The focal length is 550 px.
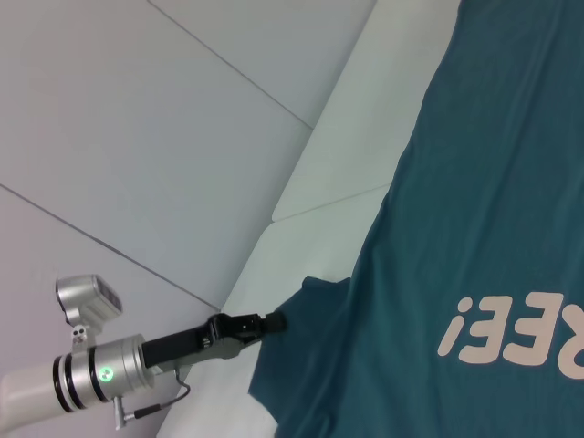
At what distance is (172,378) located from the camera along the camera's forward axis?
92.5 cm

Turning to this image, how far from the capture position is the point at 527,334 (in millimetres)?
379

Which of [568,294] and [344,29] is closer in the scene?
[568,294]

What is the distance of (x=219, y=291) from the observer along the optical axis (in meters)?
0.964

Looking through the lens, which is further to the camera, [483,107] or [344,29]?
[344,29]

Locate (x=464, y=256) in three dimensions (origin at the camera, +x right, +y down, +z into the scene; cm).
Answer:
(14.4, 3.0, 47.7)

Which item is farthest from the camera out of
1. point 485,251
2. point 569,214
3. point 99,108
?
point 99,108

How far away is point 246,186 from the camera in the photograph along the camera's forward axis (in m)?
0.986

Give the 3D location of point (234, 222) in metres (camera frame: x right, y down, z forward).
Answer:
(-0.112, 0.001, 0.976)

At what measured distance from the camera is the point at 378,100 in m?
0.842

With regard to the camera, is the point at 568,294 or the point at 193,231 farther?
the point at 193,231

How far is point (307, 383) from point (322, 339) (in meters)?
0.050

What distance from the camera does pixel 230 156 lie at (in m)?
0.974

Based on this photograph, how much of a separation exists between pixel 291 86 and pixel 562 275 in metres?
0.731

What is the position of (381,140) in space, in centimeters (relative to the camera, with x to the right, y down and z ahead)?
(11.4, -11.1, 75.1)

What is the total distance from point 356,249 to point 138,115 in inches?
18.32

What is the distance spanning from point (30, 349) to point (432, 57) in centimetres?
72.3

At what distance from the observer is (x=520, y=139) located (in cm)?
50.1

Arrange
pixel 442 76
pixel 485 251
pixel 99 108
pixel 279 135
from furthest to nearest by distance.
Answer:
pixel 279 135
pixel 99 108
pixel 442 76
pixel 485 251

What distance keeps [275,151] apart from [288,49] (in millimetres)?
189

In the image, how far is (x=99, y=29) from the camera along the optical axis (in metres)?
0.875

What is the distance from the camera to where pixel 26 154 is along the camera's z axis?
832 millimetres

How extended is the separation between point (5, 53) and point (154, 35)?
22.5 centimetres
